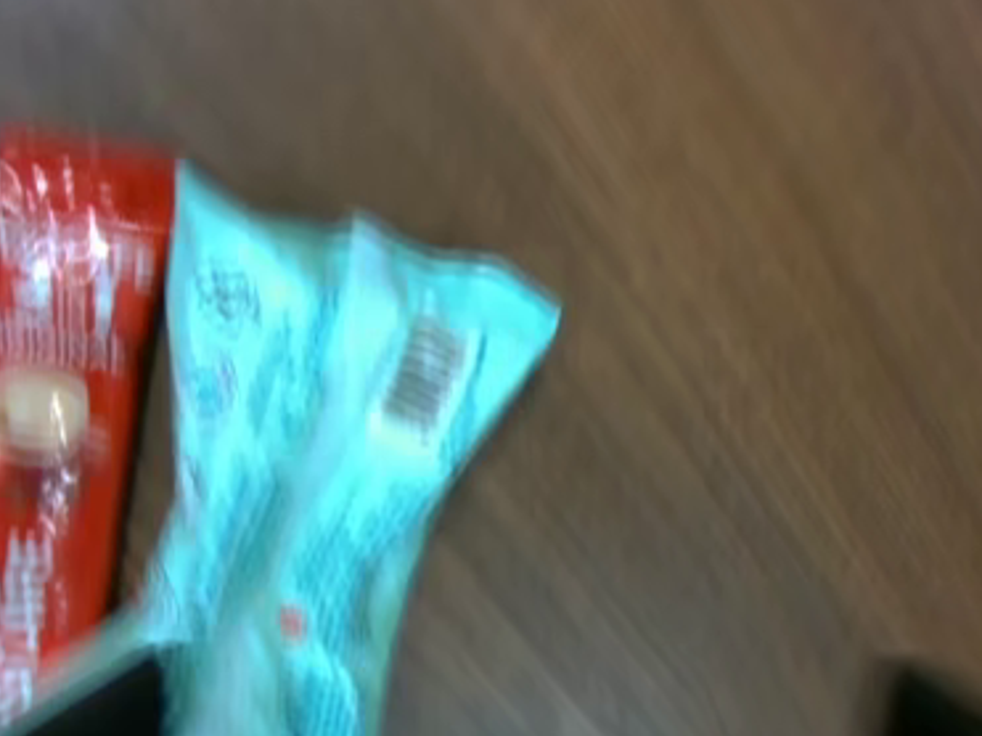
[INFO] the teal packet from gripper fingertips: 95 millimeters
